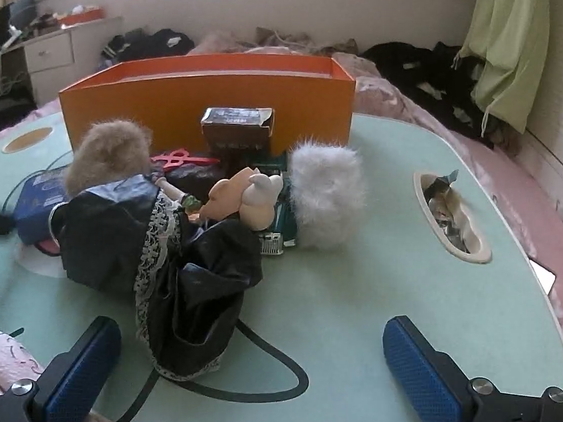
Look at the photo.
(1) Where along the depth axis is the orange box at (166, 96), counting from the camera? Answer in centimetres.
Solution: 21.0
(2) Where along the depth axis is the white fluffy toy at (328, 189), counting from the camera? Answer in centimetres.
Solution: 13.7
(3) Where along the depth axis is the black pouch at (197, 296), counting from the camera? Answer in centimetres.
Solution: 10.1
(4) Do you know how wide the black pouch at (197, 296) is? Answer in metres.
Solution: 0.032
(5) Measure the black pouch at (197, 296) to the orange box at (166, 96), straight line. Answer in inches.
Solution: 6.7
